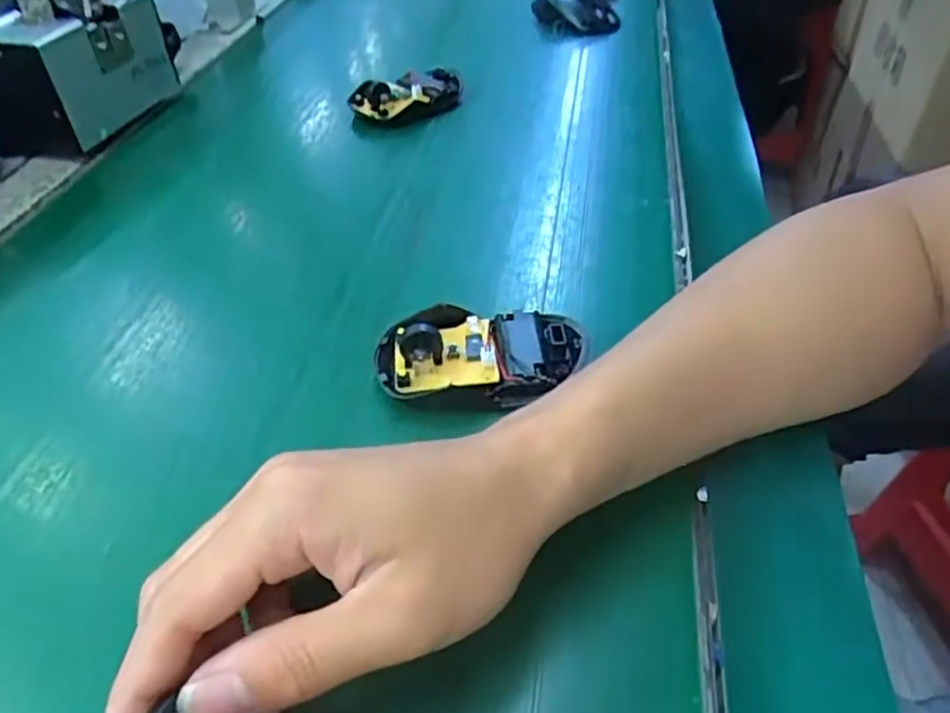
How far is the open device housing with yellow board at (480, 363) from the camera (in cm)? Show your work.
Edge pixels: (375, 351), (586, 356)
Real size ≈ 9.7 cm
Size in the image = sqrt((586 - 375)^2 + (356 - 351)^2) = 211 px
Focal length ≈ 720 px
Depth = focal length * real size / size in the image = 720 * 9.7 / 211 = 33.1 cm
